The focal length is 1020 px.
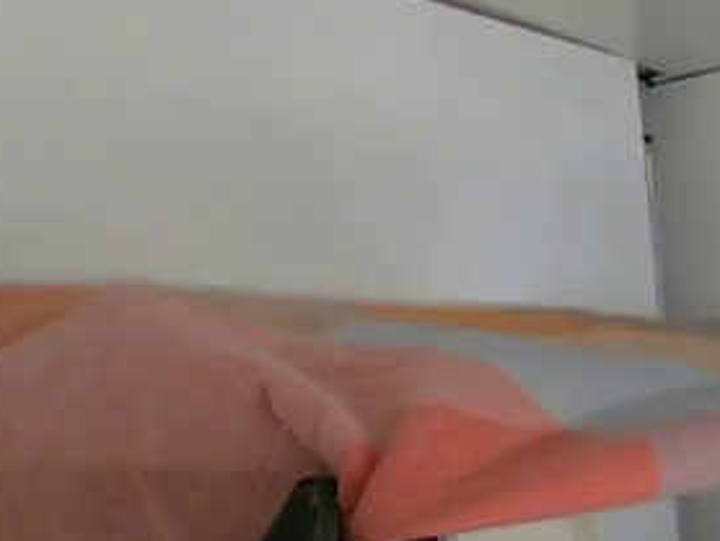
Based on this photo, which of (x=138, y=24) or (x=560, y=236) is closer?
(x=138, y=24)

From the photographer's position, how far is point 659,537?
35.26 inches

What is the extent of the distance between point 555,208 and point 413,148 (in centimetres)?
17.8

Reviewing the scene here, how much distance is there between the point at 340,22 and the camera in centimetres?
66.0

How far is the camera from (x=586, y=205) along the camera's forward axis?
85.9 cm

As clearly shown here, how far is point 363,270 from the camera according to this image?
2.116ft

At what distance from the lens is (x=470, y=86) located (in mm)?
754

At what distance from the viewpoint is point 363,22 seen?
67.7 centimetres

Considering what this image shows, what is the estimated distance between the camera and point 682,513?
983mm

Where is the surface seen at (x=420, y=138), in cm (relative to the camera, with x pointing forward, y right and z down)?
(70.5, 4.2, -8.8)

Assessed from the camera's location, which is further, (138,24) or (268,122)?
(268,122)

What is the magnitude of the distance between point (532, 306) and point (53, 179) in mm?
384

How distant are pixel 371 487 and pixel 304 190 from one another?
49.1 cm

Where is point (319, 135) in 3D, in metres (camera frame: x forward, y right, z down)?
(0.632, -0.024, -0.080)

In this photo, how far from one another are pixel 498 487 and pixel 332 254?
484mm

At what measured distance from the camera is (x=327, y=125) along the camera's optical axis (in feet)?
2.095

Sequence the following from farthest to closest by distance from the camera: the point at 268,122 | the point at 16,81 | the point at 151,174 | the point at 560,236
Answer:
1. the point at 560,236
2. the point at 268,122
3. the point at 151,174
4. the point at 16,81

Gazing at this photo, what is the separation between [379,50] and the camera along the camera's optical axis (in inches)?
26.94

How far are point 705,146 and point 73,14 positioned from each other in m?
0.665

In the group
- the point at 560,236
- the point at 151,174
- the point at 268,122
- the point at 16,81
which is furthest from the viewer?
the point at 560,236

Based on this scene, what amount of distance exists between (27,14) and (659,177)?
0.687m

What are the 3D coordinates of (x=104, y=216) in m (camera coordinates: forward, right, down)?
(0.509, -0.124, -0.025)

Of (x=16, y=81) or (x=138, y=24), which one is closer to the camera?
(x=16, y=81)
